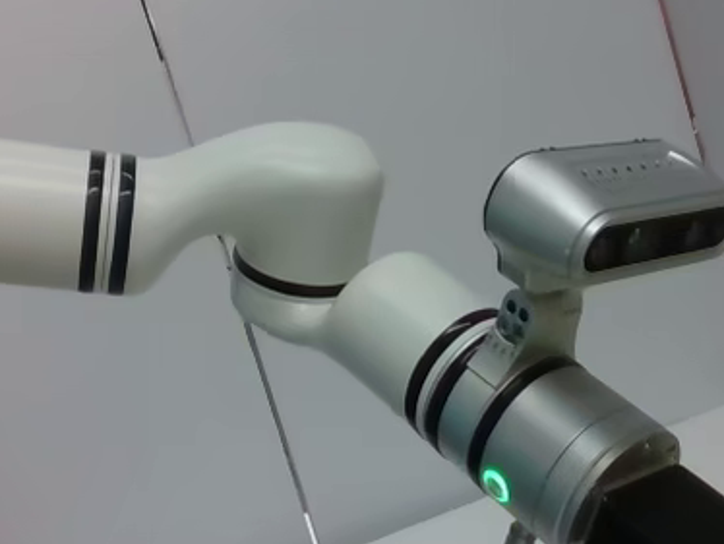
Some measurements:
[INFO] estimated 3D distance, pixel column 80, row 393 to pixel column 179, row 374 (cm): 7.1
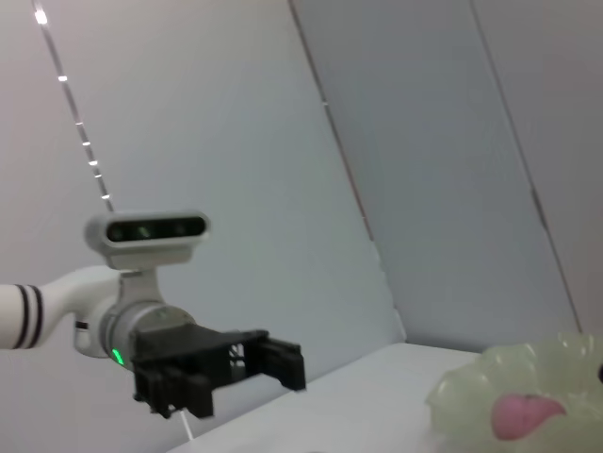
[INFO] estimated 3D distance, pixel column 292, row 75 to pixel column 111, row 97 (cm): 30.3
